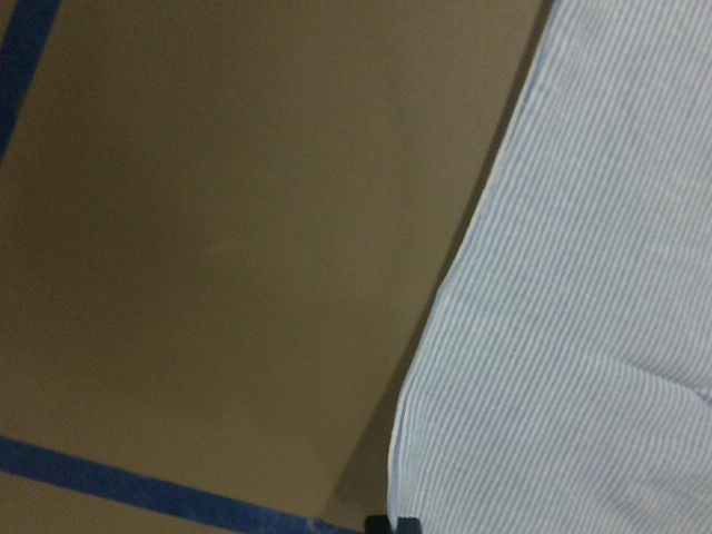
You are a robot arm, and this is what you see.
Question: distance from camera to the point at (30, 495)? (Unit: millimetres) Number only.
Answer: 149

Question: What is the distance between the point at (623, 40) and the point at (553, 126), measured point to point? (Unit: millimetres) Number only.
Answer: 37

Question: Depth estimate for the point at (623, 40), please. (Unit: millimetres) Number only.
Answer: 166

Question: Tell me which of the point at (694, 426) and the point at (56, 129) is more distant from the lens.
Answer: point at (694, 426)

Question: In the actual world, the point at (194, 333) is how far from the point at (73, 88)? (Unit: millimetres) Number only.
Answer: 75

Question: Tell me how far into the scene the point at (194, 333) sits, measured from the camera. (Unit: millimetres) Number only.
Answer: 152

Question: How much distance lies between the point at (30, 495) and the point at (694, 426), point to point? (Unit: millimetres) Number only.
Answer: 216

Question: Give me the difference in range between the point at (553, 126) and the point at (73, 88), the first being farther. (Unit: millimetres) Number only.
Answer: 22

